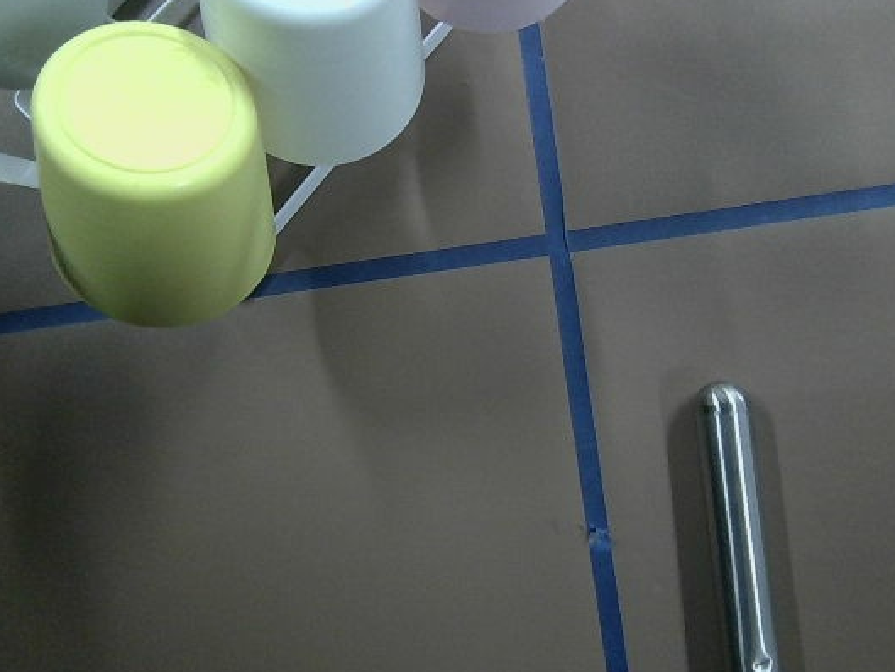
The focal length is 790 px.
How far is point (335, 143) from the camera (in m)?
0.261
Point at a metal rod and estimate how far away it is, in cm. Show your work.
Position in the image: (723, 407)
Edges: (722, 550), (764, 545)
Size in the image = √((764 - 722)² + (550 - 545)²) = 42 px
Physical size ≈ 1.8 cm
Depth = focal length · physical size / size in the image = 790 · 1.8 / 42 = 33.9 cm
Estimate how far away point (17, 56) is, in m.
0.282
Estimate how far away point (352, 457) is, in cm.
36.1
